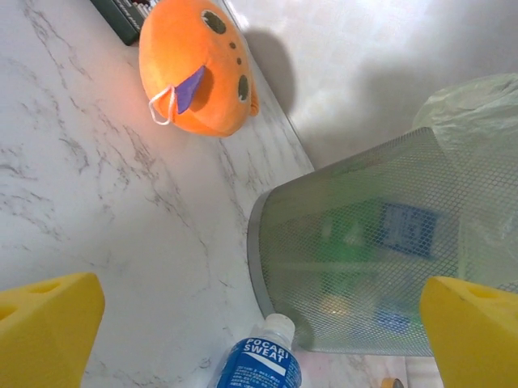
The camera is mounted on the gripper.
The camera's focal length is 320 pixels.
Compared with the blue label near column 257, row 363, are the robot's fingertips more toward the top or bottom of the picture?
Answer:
Top
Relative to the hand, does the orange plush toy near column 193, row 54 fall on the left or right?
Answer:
Left
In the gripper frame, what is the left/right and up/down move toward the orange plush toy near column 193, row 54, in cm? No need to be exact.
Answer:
Left: 5 cm, up: 5 cm
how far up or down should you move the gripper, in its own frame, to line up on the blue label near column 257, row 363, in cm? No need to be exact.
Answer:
Down: 15 cm
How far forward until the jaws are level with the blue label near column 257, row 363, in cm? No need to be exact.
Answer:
Approximately 7 cm
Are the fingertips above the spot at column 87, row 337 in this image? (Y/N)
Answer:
Y
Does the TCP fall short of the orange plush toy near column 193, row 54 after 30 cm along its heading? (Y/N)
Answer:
N
